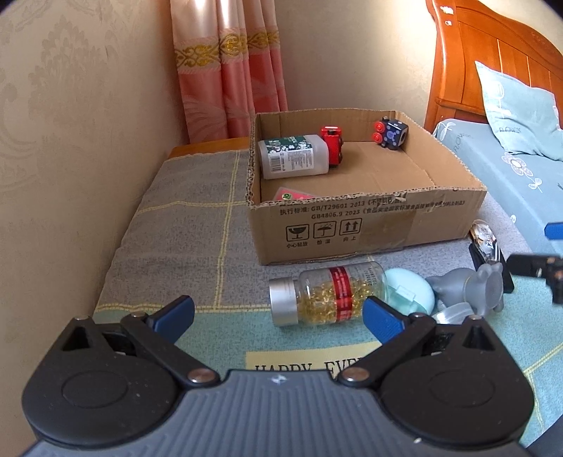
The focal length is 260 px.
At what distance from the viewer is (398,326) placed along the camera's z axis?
96mm

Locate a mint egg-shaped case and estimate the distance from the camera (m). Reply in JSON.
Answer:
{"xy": [408, 290], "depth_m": 0.201}

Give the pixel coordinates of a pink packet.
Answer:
(292, 194)

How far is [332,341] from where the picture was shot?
0.20m

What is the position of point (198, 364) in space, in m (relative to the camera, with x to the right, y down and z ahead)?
(-0.022, 0.036, 0.065)

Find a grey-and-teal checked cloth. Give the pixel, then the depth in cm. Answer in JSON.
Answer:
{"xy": [183, 232], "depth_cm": 29.0}

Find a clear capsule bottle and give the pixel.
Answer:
[327,294]

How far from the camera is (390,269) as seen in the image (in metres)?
0.22

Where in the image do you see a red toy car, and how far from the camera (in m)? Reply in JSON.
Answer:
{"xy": [333, 144], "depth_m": 0.324}

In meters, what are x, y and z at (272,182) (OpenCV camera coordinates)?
(-0.007, -0.066, 0.318)

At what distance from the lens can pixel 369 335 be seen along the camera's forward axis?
0.20 meters

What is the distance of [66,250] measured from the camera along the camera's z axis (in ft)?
0.67

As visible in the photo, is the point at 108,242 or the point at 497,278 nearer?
the point at 497,278

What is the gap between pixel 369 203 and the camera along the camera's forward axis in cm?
20.9

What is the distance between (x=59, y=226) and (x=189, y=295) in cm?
15.6

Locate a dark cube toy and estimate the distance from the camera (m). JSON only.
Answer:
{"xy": [391, 134], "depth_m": 0.363}

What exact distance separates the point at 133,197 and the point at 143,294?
17.8 centimetres

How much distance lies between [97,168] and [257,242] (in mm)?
224

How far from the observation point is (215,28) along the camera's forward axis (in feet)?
1.25

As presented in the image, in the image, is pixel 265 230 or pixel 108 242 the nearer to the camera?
pixel 265 230

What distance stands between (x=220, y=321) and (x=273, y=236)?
8.9 cm

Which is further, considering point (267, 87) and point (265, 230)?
point (267, 87)

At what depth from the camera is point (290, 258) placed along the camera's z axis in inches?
9.77
